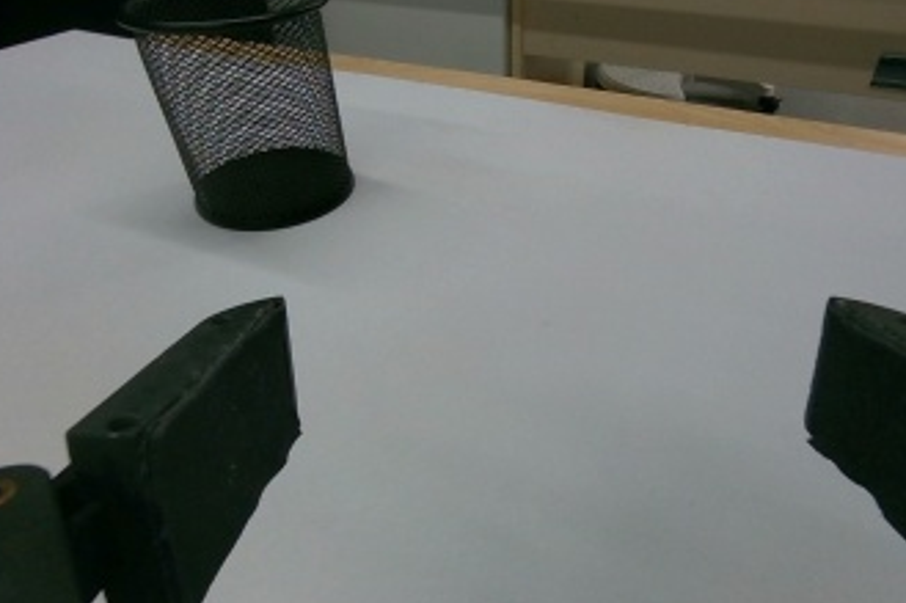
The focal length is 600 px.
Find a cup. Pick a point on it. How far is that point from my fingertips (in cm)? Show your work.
Where the fingertips would meet: at (544, 320), depth ≈ 11.2 cm
Cup: at (229, 31), depth ≈ 23.7 cm
Forward = object depth - fingertip depth = 23.7 - 11.2 = 12.5 cm
Right of the fingertips ≈ -11.5 cm
Down from the fingertips ≈ -10.8 cm
Straight-line distance = √(forward² + right² + down²) = √(12.5² + (-11.5)² + (-10.8)²) = 20.1 cm
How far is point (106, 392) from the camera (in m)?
0.21
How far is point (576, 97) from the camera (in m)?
0.49
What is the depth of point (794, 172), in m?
0.33
